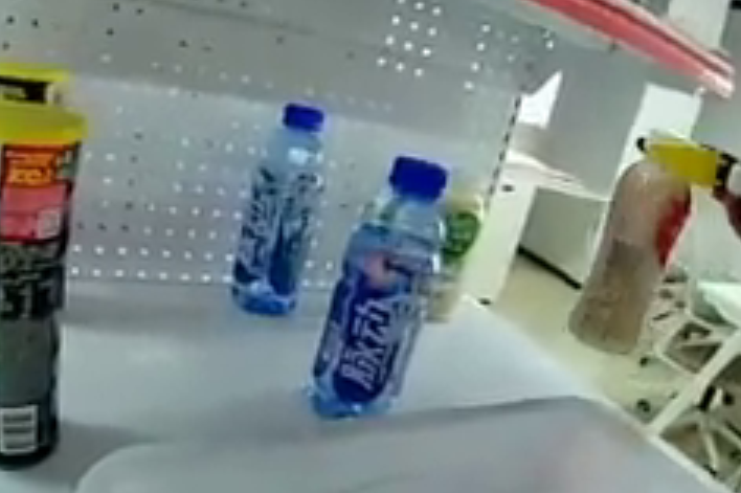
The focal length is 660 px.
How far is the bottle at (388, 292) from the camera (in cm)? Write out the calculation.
True span: about 6.2 cm
Endpoints: (341, 278), (425, 303)
Apparent span = sqrt((425 - 341)^2 + (303 - 278)^2) = 88 px
Distance = focal length * true span / apparent span = 660 * 6.2 / 88 = 46.5 cm
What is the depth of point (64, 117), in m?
0.314
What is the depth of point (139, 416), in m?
0.443
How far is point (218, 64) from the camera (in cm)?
62.4
